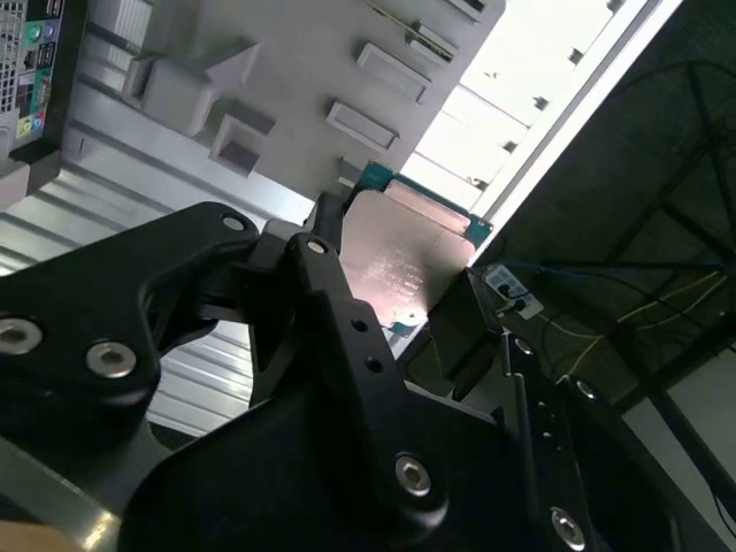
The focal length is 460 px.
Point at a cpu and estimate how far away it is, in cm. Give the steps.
Location: (403, 246)
Opposite edges: (344, 220), (450, 283)
Span in pixels = sqrt((450 - 344)**2 + (283 - 220)**2) = 123 px
Real span ~ 4.1 cm
Depth = focal length * real span / span in pixels = 460 * 4.1 / 123 = 15.3 cm
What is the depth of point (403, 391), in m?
0.075
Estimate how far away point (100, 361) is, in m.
0.059
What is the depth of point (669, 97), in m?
1.128
